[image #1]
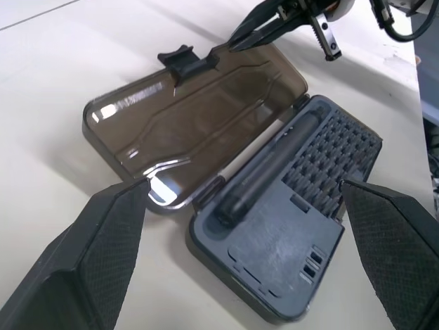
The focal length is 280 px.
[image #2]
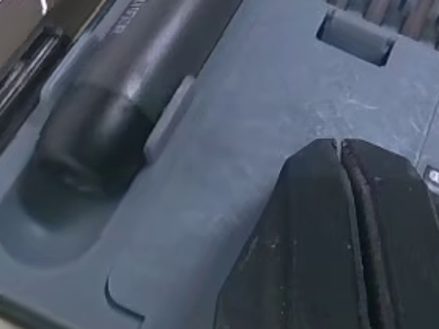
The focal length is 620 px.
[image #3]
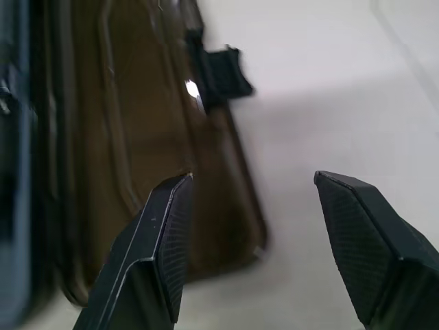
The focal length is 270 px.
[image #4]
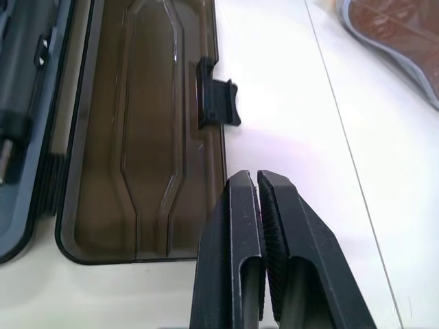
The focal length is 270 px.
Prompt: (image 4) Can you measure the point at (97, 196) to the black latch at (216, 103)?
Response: roughly 3.8 in

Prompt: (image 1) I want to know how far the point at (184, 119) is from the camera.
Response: roughly 8.5 in

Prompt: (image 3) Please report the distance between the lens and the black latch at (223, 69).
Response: roughly 6.2 in

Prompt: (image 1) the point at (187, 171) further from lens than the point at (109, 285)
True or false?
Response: true

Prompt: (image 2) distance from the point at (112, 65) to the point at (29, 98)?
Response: roughly 0.7 in

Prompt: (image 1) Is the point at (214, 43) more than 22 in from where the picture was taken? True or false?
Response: false

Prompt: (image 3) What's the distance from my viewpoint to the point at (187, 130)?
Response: roughly 5.6 in

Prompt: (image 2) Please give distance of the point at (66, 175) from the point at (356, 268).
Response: roughly 2.0 in

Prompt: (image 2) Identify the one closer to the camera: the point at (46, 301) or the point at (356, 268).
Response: the point at (356, 268)

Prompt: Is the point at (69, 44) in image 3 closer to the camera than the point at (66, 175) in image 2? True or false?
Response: false

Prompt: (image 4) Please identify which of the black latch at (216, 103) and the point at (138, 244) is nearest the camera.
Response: the point at (138, 244)

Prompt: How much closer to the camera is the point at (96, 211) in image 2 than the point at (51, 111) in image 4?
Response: 1.3 in

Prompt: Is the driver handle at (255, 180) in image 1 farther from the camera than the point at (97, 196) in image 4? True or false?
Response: true

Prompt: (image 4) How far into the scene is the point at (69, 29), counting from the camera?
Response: roughly 6.0 in

